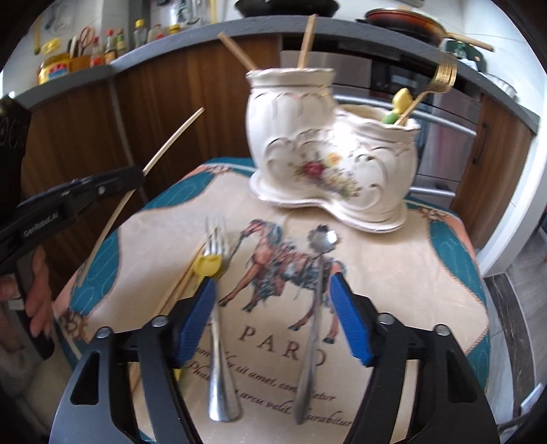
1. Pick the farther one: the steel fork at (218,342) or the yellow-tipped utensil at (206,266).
yellow-tipped utensil
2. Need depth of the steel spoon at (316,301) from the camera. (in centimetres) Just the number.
15.4
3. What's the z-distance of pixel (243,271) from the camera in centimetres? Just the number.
17.9
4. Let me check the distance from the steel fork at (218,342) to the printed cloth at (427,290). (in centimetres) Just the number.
18.0
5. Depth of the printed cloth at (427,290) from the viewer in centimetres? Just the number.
14.6
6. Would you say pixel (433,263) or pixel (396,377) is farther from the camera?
pixel (433,263)
